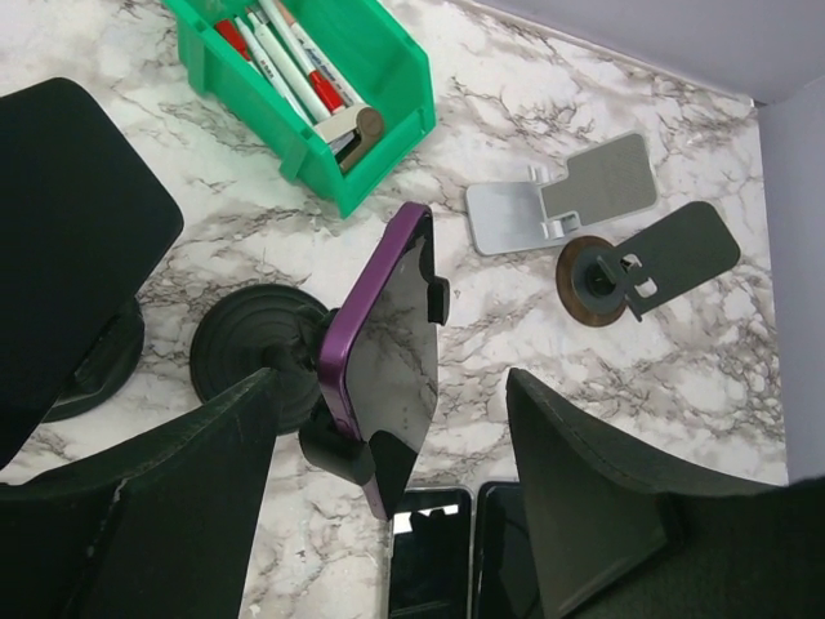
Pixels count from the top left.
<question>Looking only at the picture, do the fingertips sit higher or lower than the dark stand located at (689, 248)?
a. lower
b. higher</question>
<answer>a.</answer>
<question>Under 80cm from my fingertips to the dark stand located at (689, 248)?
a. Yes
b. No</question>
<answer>a.</answer>
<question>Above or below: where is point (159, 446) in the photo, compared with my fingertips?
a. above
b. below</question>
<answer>b.</answer>
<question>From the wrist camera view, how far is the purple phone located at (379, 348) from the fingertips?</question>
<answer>1.1cm</answer>
